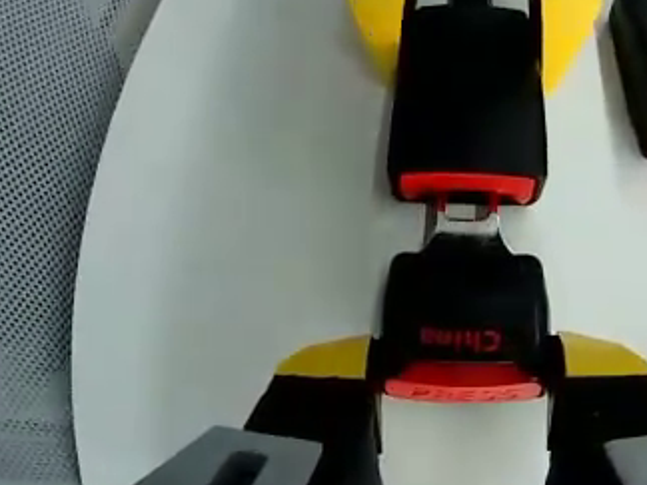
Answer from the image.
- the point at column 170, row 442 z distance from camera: 6 in
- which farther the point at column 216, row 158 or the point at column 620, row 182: The point at column 216, row 158
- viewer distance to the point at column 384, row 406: 5 in
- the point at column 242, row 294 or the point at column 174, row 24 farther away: The point at column 174, row 24
